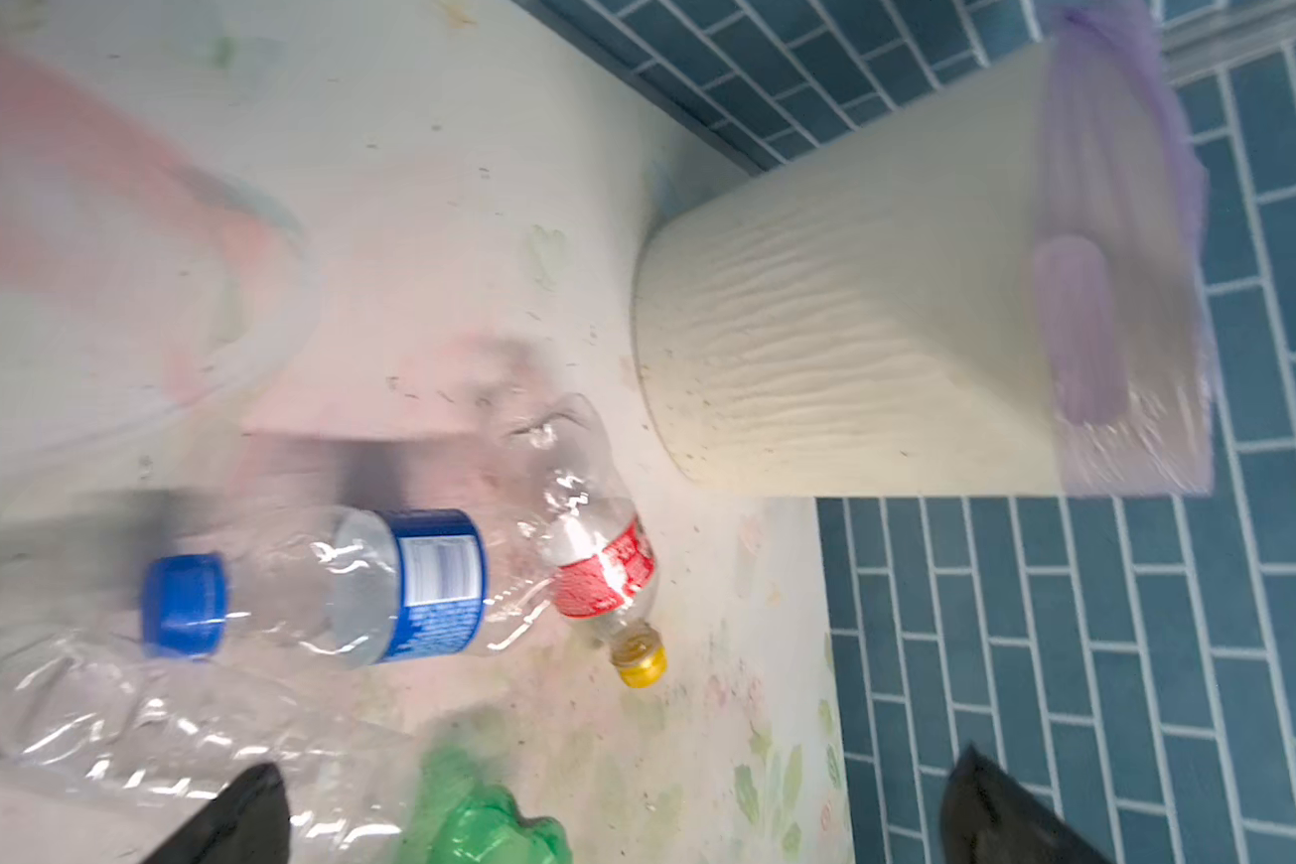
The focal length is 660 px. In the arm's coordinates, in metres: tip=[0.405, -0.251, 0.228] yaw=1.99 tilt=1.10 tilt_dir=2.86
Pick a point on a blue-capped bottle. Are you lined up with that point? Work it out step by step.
Blue-capped bottle: at (369, 588)
Where the gripper would land, going straight down: (92, 692)
Gap right in the picture ≈ 0.063 m
Gap up in the picture ≈ 0.031 m
Picture right, in the arm's axes = (cos(yaw), sin(yaw)) = (cos(1.99), sin(1.99)) = (-0.407, 0.913)
Picture up, in the arm's axes = (-sin(yaw), cos(yaw)) = (-0.913, -0.407)
Move = gap right × picture right + gap up × picture up = 0.063 × (-0.407, 0.913) + 0.031 × (-0.913, -0.407) = (-0.054, 0.045) m
Goal = tip + move = (0.405, -0.251) + (-0.054, 0.045) = (0.351, -0.206) m
Distance to move = √((-0.054)² + 0.045²) = 0.070 m
Lined up (within 0.02 m)? 0.070 ≥ 0.02, so no
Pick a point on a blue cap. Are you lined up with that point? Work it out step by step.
Blue cap: at (184, 592)
Where the gripper would land, going straight down: (92, 692)
Gap right in the picture ≈ 0.009 m
Gap up in the picture ≈ 0.029 m
Picture right, in the arm's axes = (cos(yaw), sin(yaw)) = (cos(1.99), sin(1.99)) = (-0.407, 0.913)
Picture up, in the arm's axes = (-sin(yaw), cos(yaw)) = (-0.913, -0.407)
Move = gap right × picture right + gap up × picture up = 0.009 × (-0.407, 0.913) + 0.029 × (-0.913, -0.407) = (-0.030, -0.004) m
Goal = tip + move = (0.405, -0.251) + (-0.030, -0.004) = (0.375, -0.255) m
Distance to move = √((-0.030)² + (-0.004)²) = 0.030 m
Lined up (within 0.02 m)? 0.030 ≥ 0.02, so no
